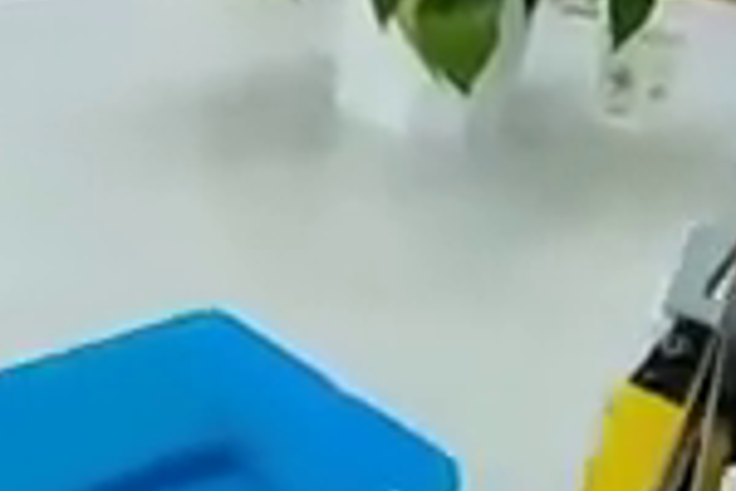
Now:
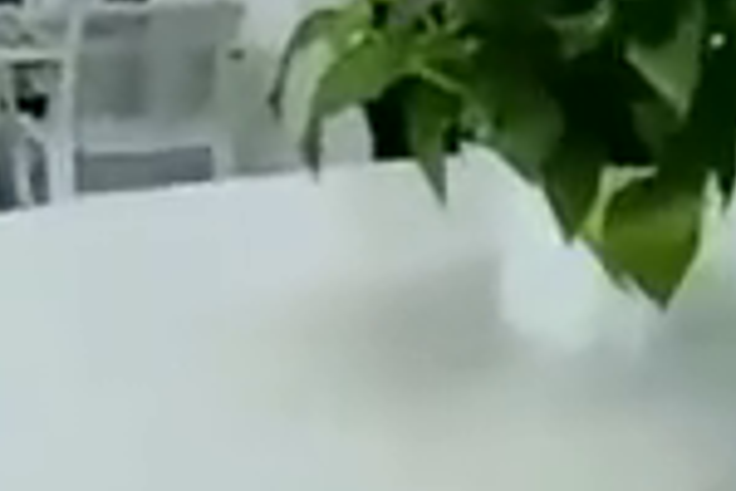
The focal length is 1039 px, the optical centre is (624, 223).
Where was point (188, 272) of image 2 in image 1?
[63, 54]
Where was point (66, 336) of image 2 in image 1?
out of view
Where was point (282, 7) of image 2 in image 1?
out of view
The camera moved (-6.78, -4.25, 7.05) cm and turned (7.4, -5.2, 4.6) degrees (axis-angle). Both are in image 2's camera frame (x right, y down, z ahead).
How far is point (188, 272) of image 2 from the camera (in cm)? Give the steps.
Same point in image 1: (63, 54)
Lens distortion: too large to triangulate
Depth: about 76.6 cm
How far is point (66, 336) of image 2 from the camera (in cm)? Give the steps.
Same point in image 1: out of view, so can't triangulate
Depth: about 60.3 cm
